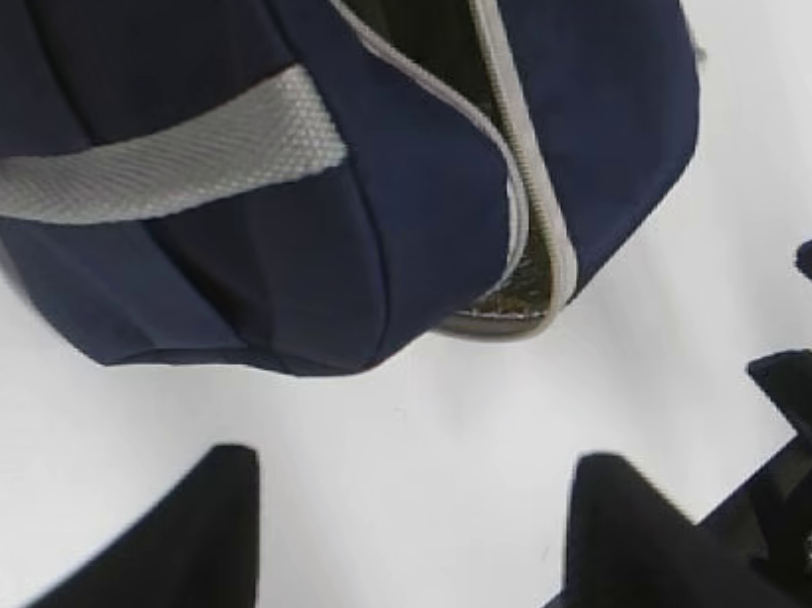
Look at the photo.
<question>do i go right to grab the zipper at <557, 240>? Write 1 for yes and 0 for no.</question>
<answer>1</answer>
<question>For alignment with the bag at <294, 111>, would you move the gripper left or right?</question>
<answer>left</answer>
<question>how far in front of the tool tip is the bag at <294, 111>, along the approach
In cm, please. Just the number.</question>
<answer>7.6</answer>
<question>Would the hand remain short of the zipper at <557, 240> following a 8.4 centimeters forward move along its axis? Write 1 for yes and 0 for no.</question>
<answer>1</answer>
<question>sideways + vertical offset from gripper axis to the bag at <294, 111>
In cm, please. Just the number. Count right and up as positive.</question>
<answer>-2.3, 4.0</answer>
